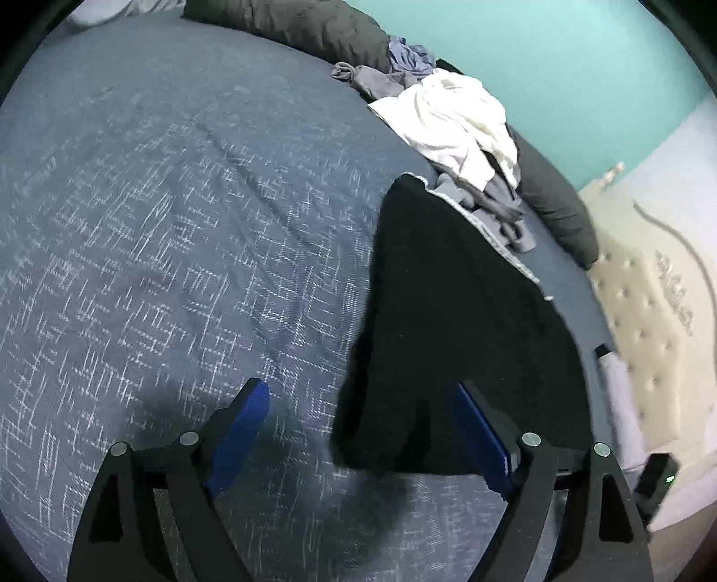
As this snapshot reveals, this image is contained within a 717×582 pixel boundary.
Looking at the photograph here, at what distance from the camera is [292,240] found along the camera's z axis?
168 mm

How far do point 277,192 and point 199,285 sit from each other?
0.305ft

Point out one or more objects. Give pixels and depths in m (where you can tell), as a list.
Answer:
- cream tufted headboard [649,313]
- blue patterned bedspread [157,246]: 0.114 m
- black garment [456,323]

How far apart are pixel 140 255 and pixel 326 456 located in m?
0.14

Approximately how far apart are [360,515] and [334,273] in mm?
148

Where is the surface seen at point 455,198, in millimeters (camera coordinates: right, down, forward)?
(125, -142, 334)

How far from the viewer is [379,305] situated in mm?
177

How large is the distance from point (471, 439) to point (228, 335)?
0.12m

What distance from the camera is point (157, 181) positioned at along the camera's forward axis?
126 millimetres

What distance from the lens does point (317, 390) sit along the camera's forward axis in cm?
14.2

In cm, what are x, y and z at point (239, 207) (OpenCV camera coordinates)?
(-7.7, -6.2, 15.5)

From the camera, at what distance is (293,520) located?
0.326ft

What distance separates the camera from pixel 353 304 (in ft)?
0.59

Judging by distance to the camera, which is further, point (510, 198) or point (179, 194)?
point (510, 198)

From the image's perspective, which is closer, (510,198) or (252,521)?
(252,521)

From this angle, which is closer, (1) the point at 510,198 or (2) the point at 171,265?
(2) the point at 171,265

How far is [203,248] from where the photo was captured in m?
0.13

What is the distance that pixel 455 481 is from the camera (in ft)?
0.52
